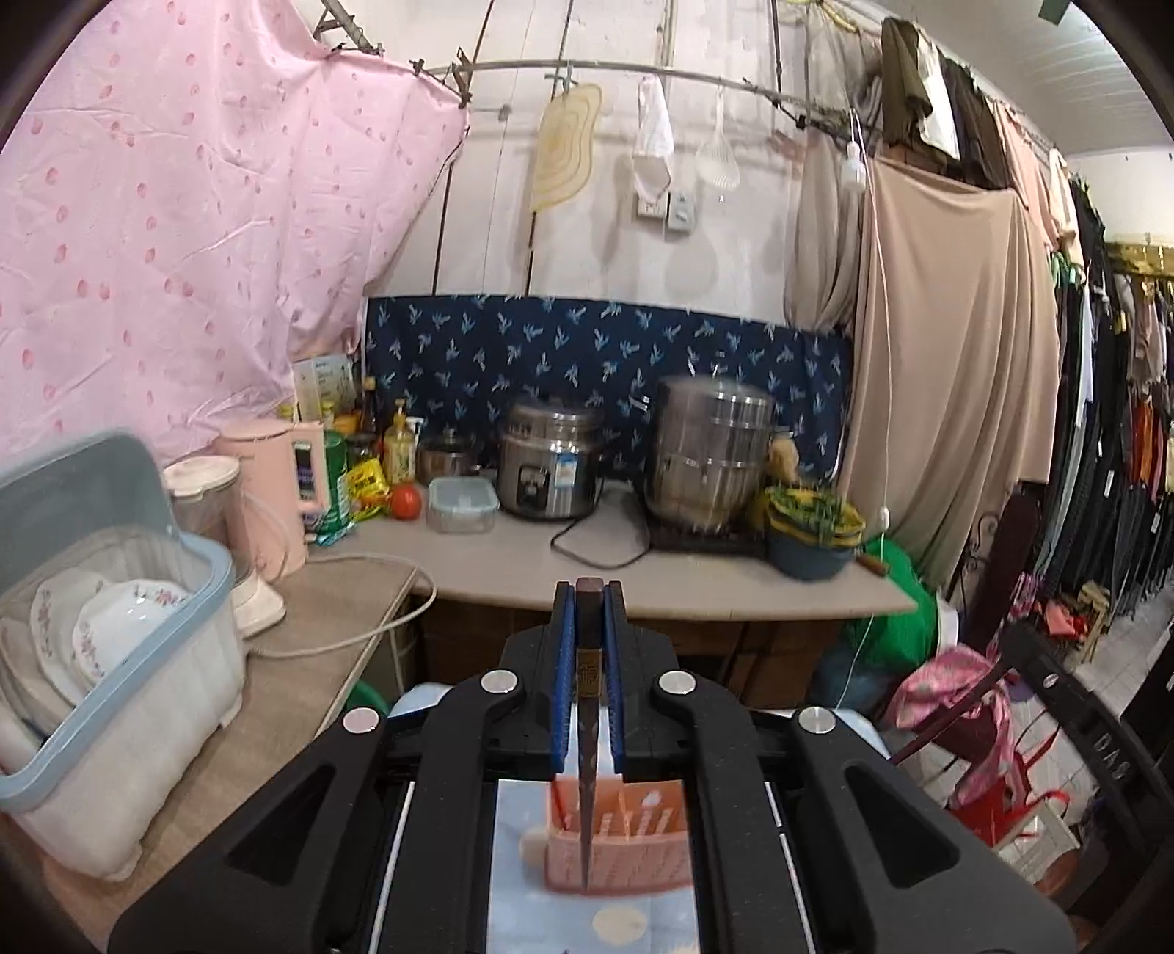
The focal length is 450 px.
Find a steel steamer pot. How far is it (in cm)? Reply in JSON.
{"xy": [709, 456], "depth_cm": 91.2}
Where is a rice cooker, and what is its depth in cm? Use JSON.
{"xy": [547, 470], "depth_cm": 99.4}
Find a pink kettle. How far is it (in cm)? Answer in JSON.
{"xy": [276, 492], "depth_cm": 59.0}
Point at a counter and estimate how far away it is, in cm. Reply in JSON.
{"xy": [661, 573], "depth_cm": 88.6}
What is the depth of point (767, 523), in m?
0.961
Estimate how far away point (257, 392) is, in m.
0.725
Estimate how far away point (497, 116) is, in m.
1.055
